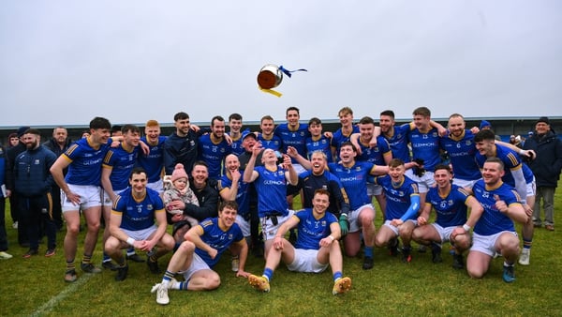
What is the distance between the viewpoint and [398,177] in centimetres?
527

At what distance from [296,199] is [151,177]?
6462 millimetres

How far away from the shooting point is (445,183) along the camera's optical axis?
495 centimetres

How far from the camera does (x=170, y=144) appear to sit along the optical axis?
6.04 metres

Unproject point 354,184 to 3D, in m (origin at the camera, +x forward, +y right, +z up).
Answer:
(5.54, 1.07, -0.37)

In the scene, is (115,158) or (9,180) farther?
(9,180)

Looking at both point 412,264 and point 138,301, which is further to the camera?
point 412,264

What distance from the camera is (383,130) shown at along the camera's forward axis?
6.40 metres

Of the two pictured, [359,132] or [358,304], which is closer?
[358,304]

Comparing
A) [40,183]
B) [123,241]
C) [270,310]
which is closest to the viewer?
[270,310]

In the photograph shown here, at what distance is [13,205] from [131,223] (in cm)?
455

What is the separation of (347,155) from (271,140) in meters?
1.65

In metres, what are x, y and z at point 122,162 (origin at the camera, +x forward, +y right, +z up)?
(5.50, -2.29, -0.06)

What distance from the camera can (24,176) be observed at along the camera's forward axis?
20.4ft

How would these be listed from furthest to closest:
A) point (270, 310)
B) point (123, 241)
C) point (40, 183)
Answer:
point (40, 183)
point (123, 241)
point (270, 310)

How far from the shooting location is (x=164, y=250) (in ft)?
16.2

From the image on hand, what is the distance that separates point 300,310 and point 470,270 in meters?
2.23

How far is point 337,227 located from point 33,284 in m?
3.80

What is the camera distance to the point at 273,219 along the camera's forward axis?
16.5 feet

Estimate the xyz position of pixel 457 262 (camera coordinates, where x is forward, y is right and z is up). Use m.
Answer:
(4.92, 2.28, -1.34)

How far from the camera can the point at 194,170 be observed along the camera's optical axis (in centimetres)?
520

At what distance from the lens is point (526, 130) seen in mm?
36156

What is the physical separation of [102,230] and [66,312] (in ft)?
13.7
